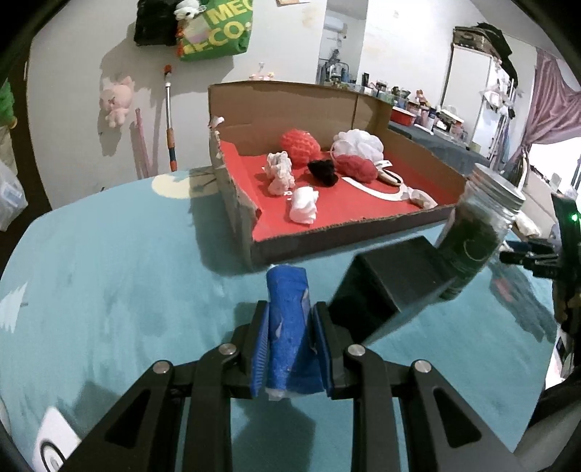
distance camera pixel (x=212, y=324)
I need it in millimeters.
145 mm.

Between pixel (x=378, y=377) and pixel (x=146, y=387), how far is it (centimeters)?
7.7 cm.

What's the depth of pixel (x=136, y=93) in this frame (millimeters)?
671 mm.

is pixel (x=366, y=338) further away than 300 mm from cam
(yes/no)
No.

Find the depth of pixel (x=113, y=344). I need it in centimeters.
11.6 cm.

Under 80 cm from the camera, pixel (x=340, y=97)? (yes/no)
Yes.

